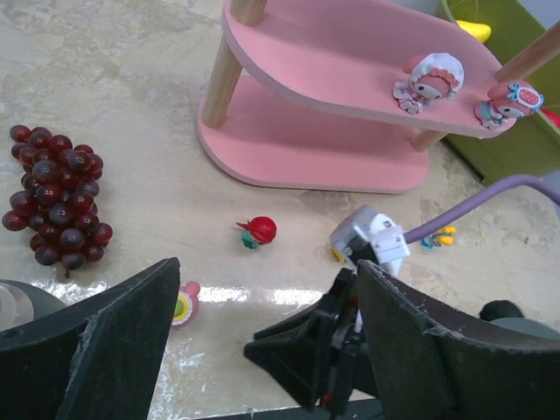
Along the approach direction, how far is the small red toy at pixel (259, 232) past the fingertips? Report lengths in metres. Answer: approximately 0.168 metres
Am I to the right of the small red toy at pixel (259, 232), meaning I should slide left? (Y/N) Answer: Y
Which way is the pink-and-white toy at pixel (436, 73) from the gripper, left or right? Answer: right
Is the gripper going to be short of the pink-and-white toy at pixel (436, 73) even after moving 0.47 metres in the direction it points? (Y/N) Answer: N
